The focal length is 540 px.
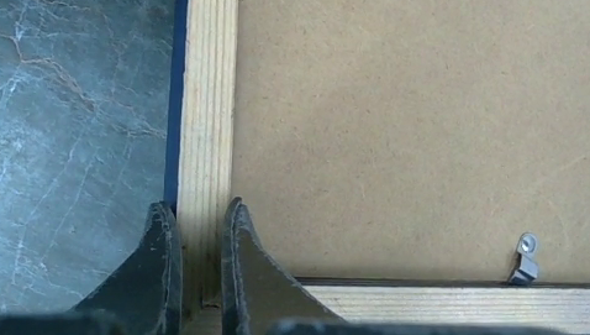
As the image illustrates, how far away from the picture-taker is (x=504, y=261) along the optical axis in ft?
0.673

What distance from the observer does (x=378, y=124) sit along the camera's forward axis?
193mm

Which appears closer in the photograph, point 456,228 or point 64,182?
point 64,182

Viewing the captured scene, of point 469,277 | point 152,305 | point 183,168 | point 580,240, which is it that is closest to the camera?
point 152,305

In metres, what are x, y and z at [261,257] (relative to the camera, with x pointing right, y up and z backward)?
(-0.007, -0.017, -0.103)

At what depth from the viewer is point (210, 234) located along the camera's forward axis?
0.117m

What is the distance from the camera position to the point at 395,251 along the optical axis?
0.189 metres

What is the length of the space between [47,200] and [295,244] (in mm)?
86

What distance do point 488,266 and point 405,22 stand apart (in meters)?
0.092

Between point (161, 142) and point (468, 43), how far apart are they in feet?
0.396

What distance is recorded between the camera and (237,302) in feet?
0.270

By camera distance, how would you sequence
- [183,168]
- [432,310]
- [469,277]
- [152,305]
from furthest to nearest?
[469,277] → [432,310] → [183,168] → [152,305]

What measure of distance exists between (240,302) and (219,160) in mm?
67

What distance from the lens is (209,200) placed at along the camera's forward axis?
0.141 meters

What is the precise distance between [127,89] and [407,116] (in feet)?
0.333

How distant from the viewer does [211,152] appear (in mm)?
143

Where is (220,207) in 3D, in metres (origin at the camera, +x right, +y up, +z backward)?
(-0.020, -0.011, -0.142)

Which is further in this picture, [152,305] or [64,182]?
[64,182]

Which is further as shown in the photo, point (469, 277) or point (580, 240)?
point (580, 240)

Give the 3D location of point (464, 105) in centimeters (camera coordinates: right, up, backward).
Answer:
(6.1, 2.3, -20.7)

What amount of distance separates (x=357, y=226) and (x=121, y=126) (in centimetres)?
9.0

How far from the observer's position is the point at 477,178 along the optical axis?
0.205 meters

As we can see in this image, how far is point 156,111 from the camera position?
192mm
